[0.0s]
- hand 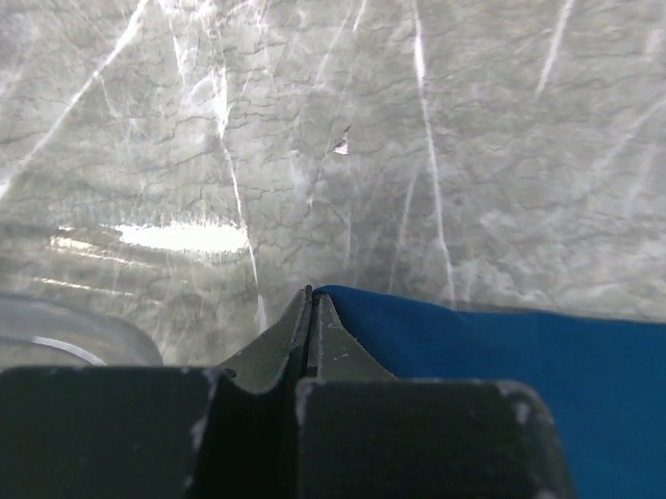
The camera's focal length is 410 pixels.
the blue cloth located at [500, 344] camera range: 21.4 cm
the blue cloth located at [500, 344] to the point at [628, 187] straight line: 11.4 cm
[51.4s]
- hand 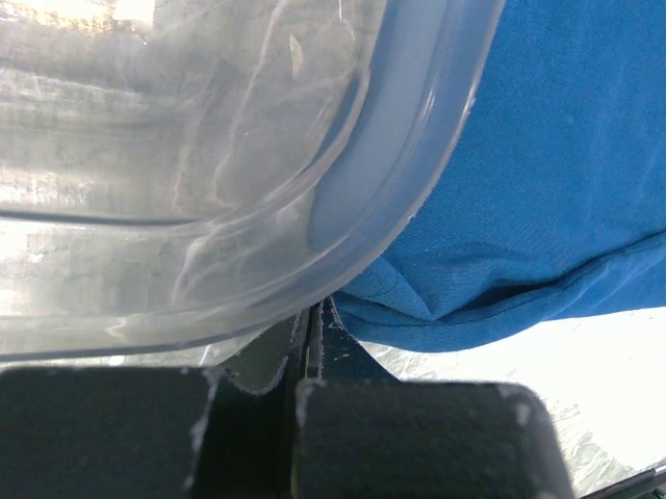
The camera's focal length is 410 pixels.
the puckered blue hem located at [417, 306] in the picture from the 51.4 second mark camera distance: 19.2 cm
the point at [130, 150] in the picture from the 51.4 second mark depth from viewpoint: 12.5 cm
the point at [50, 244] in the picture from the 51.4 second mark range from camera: 12.5 cm
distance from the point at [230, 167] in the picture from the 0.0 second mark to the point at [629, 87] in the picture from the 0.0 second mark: 21.8 cm
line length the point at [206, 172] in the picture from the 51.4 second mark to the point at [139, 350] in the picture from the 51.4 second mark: 7.0 cm
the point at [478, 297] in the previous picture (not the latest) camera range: 21.4 cm
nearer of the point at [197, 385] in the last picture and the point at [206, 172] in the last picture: the point at [197, 385] in the last picture
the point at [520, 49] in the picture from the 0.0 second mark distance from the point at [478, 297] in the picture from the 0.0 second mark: 13.1 cm
